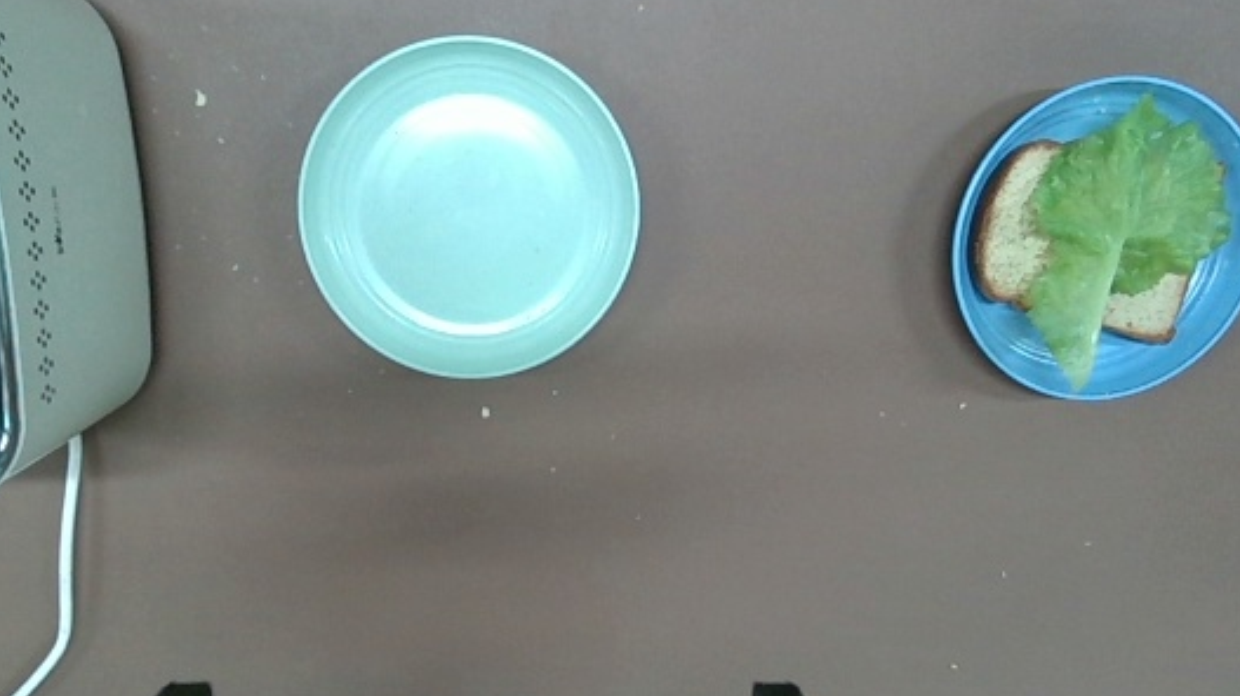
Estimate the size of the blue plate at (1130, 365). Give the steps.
True span ~ 20.1 cm
Edges: (990, 357), (1230, 117)
Span in the image = sqrt((1230 - 990)**2 + (357 - 117)**2) = 339 px
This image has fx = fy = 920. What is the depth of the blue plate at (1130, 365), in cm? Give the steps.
Distance = focal length * true span / span in the image = 920 * 20.1 / 339 = 54.5 cm
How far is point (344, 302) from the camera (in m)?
0.544
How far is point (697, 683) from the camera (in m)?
0.634
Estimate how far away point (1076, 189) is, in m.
0.533
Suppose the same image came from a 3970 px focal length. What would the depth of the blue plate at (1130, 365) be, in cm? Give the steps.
Distance = focal length * true span / span in the image = 3970 * 20.1 / 339 = 235.4 cm
